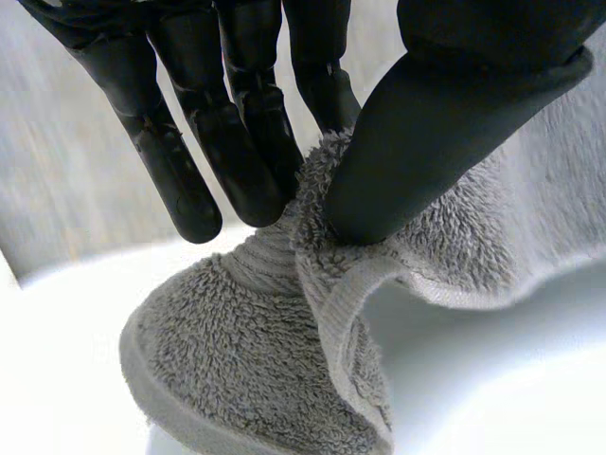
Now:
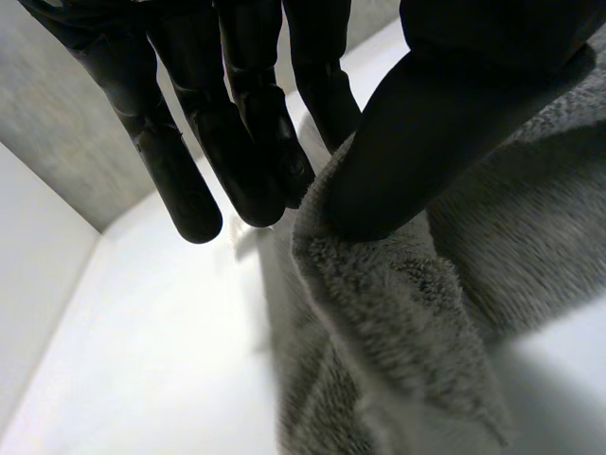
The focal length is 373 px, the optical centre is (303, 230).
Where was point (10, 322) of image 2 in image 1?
out of view
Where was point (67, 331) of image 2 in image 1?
out of view
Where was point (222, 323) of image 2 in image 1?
out of view
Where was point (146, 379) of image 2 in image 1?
out of view
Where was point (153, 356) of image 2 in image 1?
out of view
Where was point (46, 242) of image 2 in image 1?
out of view
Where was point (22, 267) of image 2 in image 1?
out of view
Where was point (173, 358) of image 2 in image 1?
out of view
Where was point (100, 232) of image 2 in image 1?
[19, 280]
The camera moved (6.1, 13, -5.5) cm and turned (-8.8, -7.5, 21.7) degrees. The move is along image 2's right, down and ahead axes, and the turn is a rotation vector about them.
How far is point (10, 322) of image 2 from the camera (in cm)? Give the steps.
Match in image 1: out of view, so can't triangulate
Depth ≈ 41.1 cm
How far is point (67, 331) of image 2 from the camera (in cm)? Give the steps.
Match in image 1: out of view, so can't triangulate
Depth ≈ 42.5 cm
